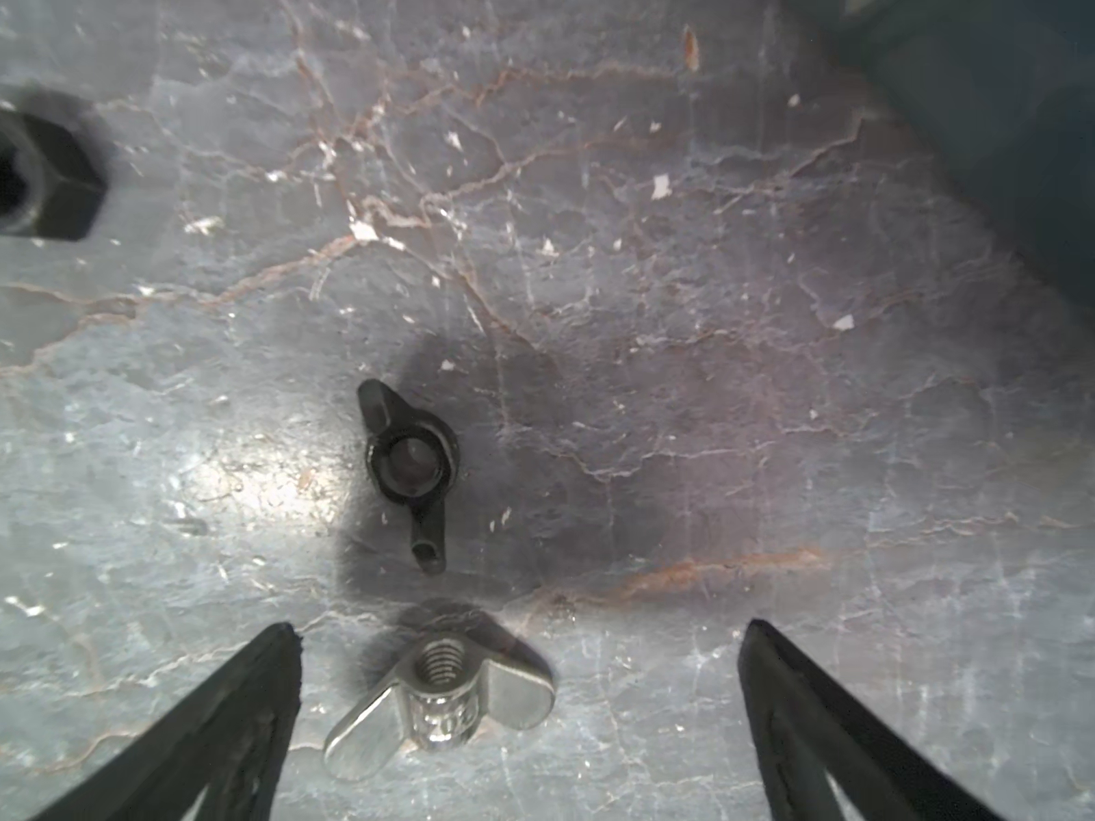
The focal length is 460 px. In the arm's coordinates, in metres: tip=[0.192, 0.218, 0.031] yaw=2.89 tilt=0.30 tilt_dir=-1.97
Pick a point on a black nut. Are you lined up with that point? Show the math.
Black nut: pixel (14, 180)
Where the gripper would land: (520, 594)
Error right in the picture ≈ -0.098 m
Error up in the picture ≈ 0.088 m
Picture right, in the arm's axes = (cos(yaw), sin(yaw)) = (cos(2.89), sin(2.89)) = (-0.969, 0.249)
Picture up, in the arm's axes = (-sin(yaw), cos(yaw)) = (-0.249, -0.969)
Move = error right × picture right + error up × picture up = -0.098 × (-0.969, 0.249) + 0.088 × (-0.249, -0.969) = (0.073, -0.110) m
New position = tip + move = (0.192, 0.218) + (0.073, -0.110) = (0.265, 0.108) m
Distance to move = √(0.073² + (-0.110)²) = 0.132 m
Lined up (within 0.02 m)? 0.132 ≥ 0.02, so no
